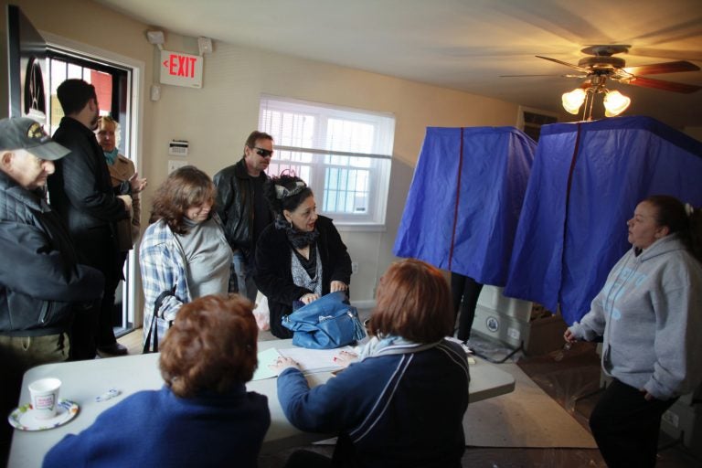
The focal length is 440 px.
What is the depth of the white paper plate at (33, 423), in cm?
108.7
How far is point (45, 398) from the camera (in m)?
1.086
